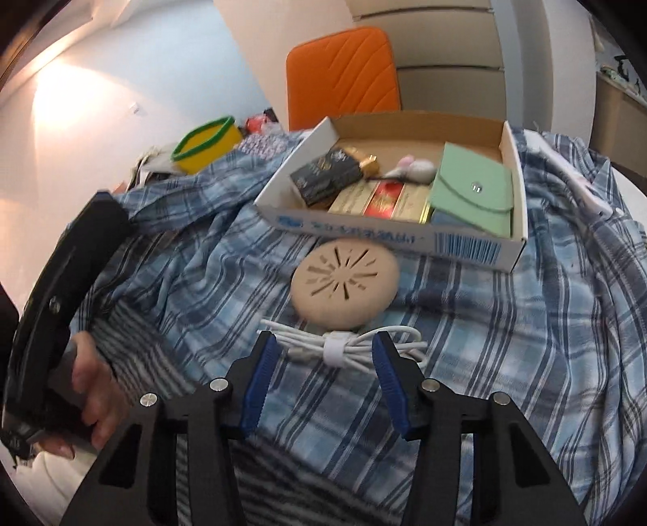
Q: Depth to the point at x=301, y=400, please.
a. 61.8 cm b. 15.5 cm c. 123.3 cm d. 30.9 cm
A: b
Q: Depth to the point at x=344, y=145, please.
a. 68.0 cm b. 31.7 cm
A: b
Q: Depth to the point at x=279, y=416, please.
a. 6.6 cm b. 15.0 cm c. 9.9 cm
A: b
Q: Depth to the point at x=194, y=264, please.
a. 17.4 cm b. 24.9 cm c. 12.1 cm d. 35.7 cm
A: b
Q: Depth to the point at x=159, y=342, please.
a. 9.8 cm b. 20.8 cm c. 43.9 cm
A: b
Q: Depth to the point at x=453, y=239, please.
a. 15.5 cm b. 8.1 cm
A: a
